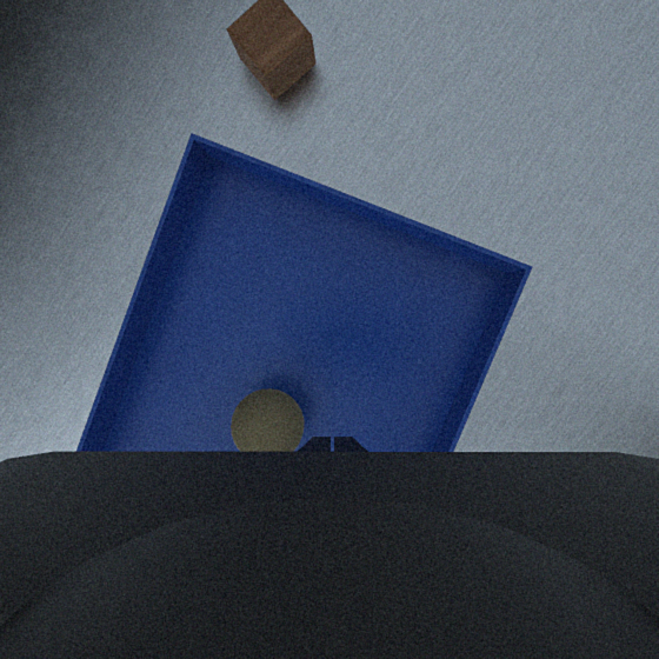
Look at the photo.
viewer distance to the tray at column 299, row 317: 290mm
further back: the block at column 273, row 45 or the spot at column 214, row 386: the spot at column 214, row 386
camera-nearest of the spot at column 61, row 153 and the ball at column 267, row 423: the ball at column 267, row 423
